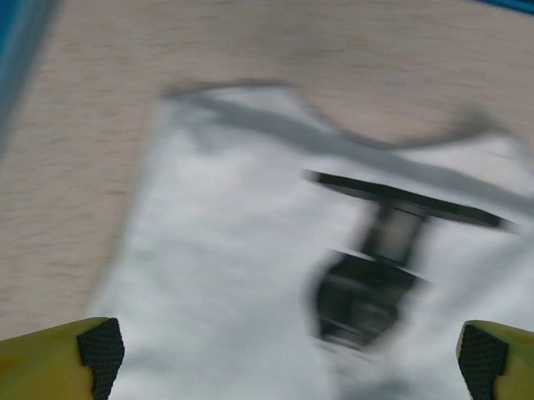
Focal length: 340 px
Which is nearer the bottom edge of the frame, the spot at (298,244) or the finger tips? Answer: The finger tips are closer to the bottom edge than the spot at (298,244).
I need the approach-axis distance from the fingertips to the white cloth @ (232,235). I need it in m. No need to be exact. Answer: Roughly 0.12 m.
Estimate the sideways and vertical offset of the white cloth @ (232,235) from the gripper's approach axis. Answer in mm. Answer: The gripper should go 36 mm to the left and 44 mm down.
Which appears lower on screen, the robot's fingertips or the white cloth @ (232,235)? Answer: The robot's fingertips are lower in the photo.
